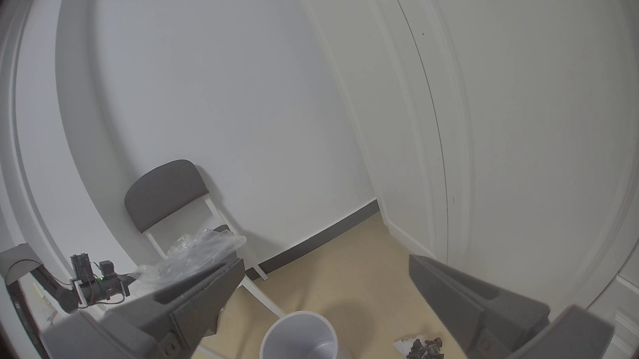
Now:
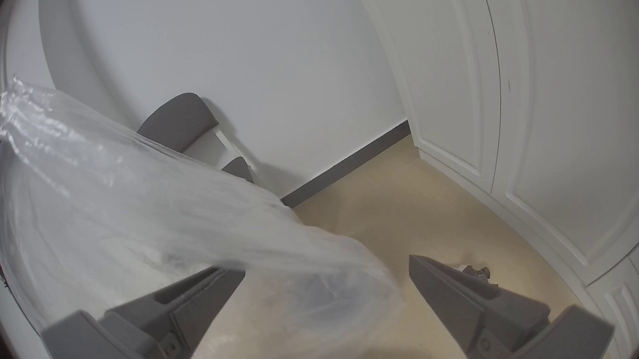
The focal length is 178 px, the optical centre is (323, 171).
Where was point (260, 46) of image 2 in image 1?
[253, 128]
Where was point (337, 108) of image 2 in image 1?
[316, 187]
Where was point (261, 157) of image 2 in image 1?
[243, 225]
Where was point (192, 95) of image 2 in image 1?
[187, 162]
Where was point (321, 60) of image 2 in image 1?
[305, 145]
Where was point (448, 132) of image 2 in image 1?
[409, 220]
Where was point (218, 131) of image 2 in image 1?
[208, 199]
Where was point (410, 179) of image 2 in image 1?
[378, 254]
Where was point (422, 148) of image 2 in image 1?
[390, 227]
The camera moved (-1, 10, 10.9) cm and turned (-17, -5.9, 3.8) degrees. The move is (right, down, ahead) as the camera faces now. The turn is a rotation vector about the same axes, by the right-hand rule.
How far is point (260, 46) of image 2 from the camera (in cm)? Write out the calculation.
Same point in image 1: (253, 128)
Lens distortion: too large to triangulate
Depth ≈ 59.4 cm
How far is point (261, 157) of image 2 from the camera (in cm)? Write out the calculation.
Same point in image 1: (243, 225)
Lens distortion: too large to triangulate
Depth ≈ 82.5 cm
